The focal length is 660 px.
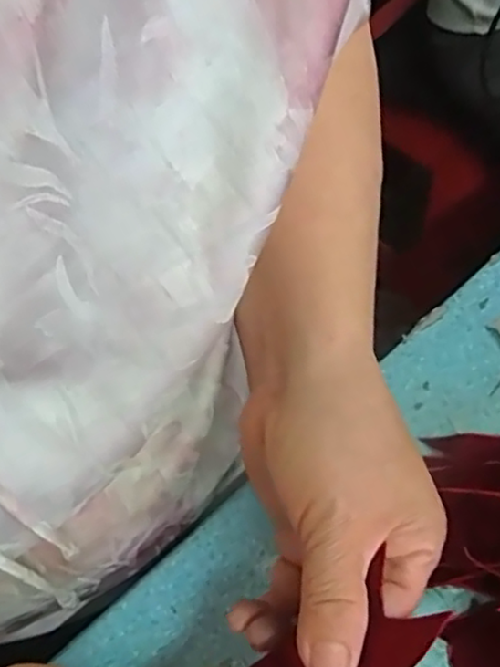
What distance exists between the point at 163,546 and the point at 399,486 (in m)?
0.150

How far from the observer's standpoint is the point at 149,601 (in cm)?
30.4

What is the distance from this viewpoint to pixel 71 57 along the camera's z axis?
0.557ft

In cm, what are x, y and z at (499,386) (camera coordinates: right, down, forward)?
(13.9, 3.0, 37.1)

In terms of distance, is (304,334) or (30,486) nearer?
(30,486)

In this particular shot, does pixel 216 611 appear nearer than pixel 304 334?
No

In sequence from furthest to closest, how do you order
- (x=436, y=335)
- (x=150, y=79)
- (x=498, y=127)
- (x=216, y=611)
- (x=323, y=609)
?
(x=498, y=127)
(x=436, y=335)
(x=216, y=611)
(x=323, y=609)
(x=150, y=79)

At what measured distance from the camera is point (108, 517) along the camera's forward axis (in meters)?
0.279

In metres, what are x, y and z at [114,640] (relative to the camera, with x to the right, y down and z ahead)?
(-0.063, 0.144, 0.294)

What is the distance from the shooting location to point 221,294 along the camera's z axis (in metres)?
0.213

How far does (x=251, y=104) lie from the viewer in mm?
201

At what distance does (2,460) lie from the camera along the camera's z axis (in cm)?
21.6

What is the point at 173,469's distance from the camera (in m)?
0.288

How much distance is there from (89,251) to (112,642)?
0.196m

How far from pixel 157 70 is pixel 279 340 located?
0.374 feet

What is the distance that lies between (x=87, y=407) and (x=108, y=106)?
94 millimetres

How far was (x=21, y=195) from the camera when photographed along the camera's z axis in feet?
0.559

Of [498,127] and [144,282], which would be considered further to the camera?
[498,127]

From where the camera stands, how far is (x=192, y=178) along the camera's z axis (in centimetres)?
20.3

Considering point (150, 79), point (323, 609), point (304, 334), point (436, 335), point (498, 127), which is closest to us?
point (150, 79)

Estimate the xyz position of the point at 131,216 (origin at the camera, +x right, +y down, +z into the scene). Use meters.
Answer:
(-0.034, -0.033, 0.196)

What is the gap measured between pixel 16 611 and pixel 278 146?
9.20 inches
